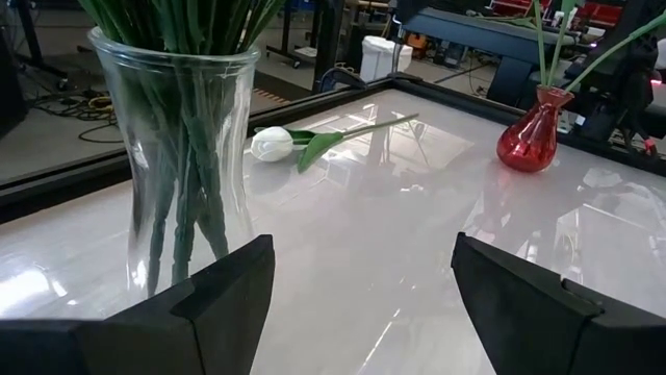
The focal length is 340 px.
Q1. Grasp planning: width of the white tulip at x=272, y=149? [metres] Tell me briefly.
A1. It's about 0.041 m across.

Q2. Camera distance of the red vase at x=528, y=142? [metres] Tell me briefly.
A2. About 0.416 m from the camera.

